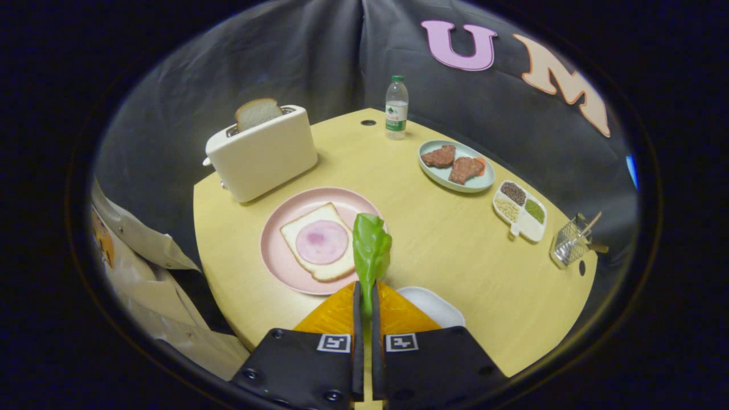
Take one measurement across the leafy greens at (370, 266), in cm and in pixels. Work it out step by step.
True size ~ 2.8 cm
Opposite edges: (355, 266), (388, 266)
Apparent size = 388 - 355 = 33 px
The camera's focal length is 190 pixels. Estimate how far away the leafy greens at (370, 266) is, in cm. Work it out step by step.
Distance = focal length * true size / apparent size = 190 * 2.8 / 33 = 16.1 cm
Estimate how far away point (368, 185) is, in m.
0.406
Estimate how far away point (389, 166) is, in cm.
44.8
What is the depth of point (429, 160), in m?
0.424
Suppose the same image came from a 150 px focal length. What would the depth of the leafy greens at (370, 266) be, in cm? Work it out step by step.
Distance = focal length * true size / apparent size = 150 * 2.8 / 33 = 12.7 cm
